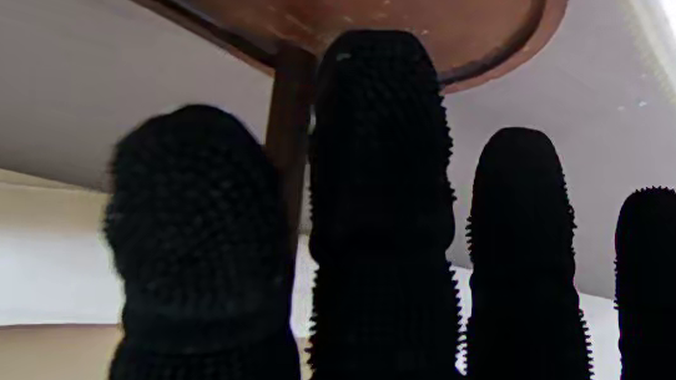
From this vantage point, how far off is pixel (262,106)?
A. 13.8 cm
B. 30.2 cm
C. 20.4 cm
B. 30.2 cm
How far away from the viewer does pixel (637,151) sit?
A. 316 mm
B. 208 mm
A. 316 mm
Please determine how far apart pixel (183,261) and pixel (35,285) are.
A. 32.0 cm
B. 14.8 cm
A. 32.0 cm
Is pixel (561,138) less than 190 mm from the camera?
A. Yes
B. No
B. No
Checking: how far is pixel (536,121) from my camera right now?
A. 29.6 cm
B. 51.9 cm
A. 29.6 cm
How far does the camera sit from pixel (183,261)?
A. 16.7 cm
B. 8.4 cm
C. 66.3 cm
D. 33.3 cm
B. 8.4 cm
